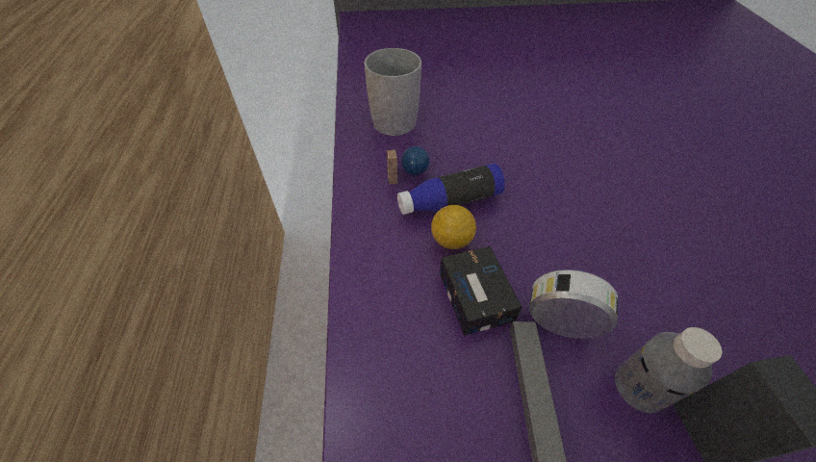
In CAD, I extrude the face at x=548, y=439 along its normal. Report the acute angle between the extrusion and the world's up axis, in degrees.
0 degrees.
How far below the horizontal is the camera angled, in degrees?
51 degrees.
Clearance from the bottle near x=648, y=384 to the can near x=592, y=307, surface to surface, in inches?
1.1 inches.
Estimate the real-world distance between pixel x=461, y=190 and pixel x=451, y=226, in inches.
3.1 inches.
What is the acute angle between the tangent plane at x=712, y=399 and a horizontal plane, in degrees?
90 degrees.
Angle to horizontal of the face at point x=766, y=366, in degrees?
0 degrees.
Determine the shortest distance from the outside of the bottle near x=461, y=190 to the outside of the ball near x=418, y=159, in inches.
1.3 inches.
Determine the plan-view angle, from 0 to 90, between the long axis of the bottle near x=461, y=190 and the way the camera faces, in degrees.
70 degrees.
